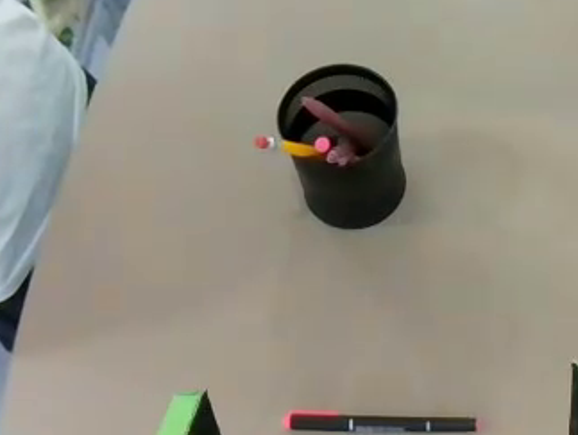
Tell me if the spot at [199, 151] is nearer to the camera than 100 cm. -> yes
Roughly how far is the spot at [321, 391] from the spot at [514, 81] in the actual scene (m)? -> 0.307 m
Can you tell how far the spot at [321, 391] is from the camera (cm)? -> 45.2 cm
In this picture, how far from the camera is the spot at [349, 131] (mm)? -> 437 mm
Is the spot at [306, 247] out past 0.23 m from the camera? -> yes
